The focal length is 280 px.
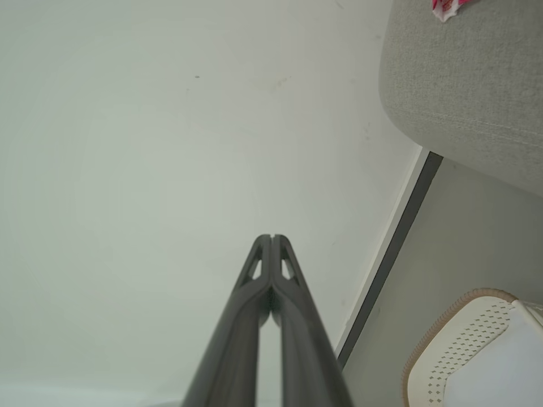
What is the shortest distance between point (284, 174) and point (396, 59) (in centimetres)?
38.2

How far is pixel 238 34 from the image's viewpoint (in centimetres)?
55.3

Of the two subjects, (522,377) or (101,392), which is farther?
(101,392)

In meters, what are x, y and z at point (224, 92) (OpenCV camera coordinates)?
(-0.099, -0.230, 0.592)

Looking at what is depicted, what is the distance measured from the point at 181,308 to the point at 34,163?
515 mm

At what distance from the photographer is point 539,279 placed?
42.3cm

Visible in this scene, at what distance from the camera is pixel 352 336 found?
913mm

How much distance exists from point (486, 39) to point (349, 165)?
48.8 cm

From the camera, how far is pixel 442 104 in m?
0.254

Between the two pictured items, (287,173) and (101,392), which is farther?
(101,392)

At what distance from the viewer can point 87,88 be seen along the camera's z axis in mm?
561

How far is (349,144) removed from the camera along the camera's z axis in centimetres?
66.1

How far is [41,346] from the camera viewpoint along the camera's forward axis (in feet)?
2.636

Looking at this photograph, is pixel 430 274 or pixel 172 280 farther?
pixel 172 280

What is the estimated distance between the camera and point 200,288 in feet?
2.558

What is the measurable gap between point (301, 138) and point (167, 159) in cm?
30.6

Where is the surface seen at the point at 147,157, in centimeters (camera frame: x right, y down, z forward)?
(-27.9, -10.3, 62.6)

